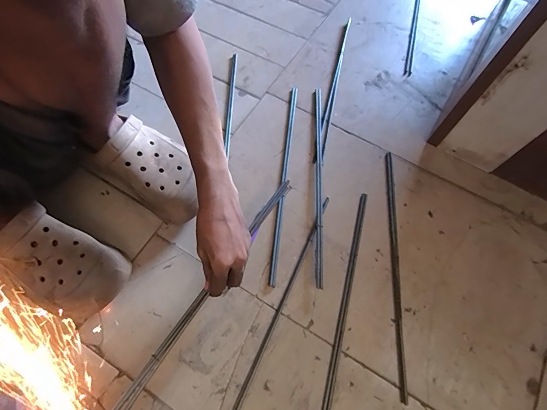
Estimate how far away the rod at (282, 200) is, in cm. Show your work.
Edges: (294, 88), (270, 287)
Real span ≈ 35.4 cm
Apparent span = √((294 − 270)² + (287 − 88)²) = 200 px
Focal length ≈ 310 px
Depth = focal length × real span ÷ apparent span = 310 × 35.4 ÷ 200 = 54.9 cm
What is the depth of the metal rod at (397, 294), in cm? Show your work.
Edges: (387, 152), (403, 404)
Real span ≈ 39.9 cm
Apparent span = √((403 − 387)² + (404 − 152)²) = 253 px
Depth = focal length × real span ÷ apparent span = 310 × 39.9 ÷ 253 = 48.9 cm
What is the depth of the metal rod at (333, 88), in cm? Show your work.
Edges: (349, 17), (321, 157)
Real span ≈ 29.2 cm
Apparent span = √((349 − 321)² + (157 − 17)²) = 143 px
Depth = focal length × real span ÷ apparent span = 310 × 29.2 ÷ 143 = 63.3 cm
